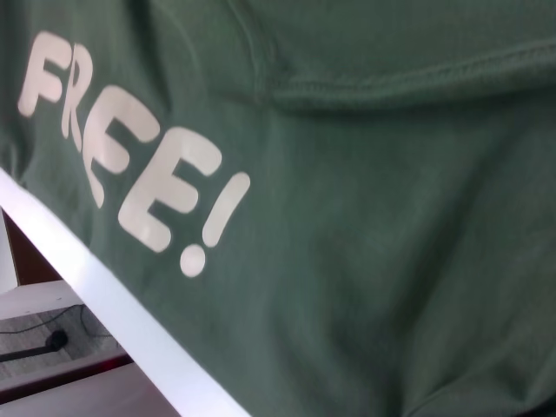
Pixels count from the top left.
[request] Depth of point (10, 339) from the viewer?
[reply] 1.48m.
